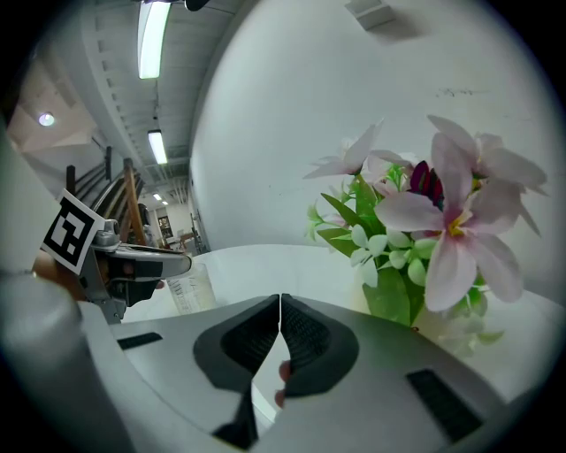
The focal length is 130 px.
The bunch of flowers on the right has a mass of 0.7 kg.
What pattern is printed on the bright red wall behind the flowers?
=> The wall is white and plain, not red.
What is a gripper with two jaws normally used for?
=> It is used to grasp, hold and move objects.
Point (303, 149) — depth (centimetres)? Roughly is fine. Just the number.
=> 34
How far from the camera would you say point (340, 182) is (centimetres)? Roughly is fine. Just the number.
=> 30
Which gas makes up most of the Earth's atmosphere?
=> Nitrogen makes up most of the Earth's atmosphere.
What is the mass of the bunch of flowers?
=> 0.7 kg
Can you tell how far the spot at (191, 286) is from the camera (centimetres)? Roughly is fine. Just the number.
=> 15
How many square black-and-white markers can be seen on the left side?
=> One.
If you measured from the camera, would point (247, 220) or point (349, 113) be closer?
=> point (349, 113)
